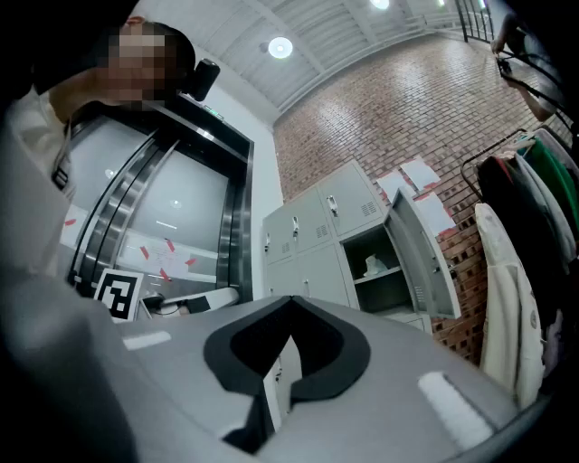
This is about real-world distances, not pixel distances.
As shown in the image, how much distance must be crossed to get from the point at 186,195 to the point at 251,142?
4.123 ft

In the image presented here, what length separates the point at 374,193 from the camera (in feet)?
2.066

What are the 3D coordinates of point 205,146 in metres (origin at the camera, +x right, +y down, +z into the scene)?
(-0.937, -0.905, 1.225)

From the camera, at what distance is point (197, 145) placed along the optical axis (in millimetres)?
1185

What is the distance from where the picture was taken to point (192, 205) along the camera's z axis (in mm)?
992

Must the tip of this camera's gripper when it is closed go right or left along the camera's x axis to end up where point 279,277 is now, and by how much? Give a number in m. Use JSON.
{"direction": "left", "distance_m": 0.073}

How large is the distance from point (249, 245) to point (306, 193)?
1.864 feet

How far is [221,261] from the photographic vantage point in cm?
98.4

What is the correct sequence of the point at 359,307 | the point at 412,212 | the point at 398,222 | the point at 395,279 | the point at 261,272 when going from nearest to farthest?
the point at 412,212 < the point at 398,222 < the point at 359,307 < the point at 395,279 < the point at 261,272

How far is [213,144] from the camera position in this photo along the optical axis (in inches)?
48.22

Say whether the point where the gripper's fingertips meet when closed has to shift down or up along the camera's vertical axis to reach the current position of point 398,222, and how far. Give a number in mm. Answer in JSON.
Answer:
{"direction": "up", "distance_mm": 79}

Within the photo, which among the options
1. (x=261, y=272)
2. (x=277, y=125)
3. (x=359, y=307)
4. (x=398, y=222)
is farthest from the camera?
(x=277, y=125)

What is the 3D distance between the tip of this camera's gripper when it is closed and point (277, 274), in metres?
0.833

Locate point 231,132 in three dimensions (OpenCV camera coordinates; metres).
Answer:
(-0.809, -1.306, 1.531)

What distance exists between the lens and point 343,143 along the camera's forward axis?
4.608 feet

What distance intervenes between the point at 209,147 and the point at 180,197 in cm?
70.7

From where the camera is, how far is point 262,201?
140.2 centimetres

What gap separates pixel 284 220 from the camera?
39.88 inches

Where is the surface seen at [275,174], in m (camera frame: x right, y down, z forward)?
(-0.228, -0.789, 1.900)

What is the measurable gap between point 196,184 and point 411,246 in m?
1.550

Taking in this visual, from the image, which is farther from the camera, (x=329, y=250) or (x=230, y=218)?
(x=230, y=218)

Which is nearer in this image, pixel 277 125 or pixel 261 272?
pixel 261 272

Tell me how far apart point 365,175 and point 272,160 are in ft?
5.775

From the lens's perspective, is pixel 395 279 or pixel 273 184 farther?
pixel 273 184

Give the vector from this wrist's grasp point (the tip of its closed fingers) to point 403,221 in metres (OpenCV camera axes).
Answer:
(0.403, -0.082, 0.298)

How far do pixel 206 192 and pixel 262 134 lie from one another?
1.905 meters

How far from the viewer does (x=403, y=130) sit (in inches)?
37.45
